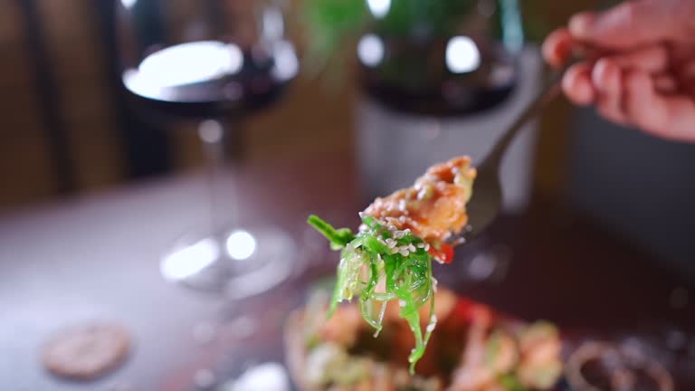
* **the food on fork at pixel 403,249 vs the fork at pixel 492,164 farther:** the fork
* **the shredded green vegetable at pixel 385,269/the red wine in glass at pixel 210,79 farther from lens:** the red wine in glass
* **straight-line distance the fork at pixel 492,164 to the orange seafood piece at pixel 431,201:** 5.0 centimetres
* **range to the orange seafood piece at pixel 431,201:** 38.9 centimetres
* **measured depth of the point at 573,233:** 62.8 centimetres
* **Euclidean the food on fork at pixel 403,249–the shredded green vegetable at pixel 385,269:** 0.9 centimetres
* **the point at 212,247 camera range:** 63.3 centimetres
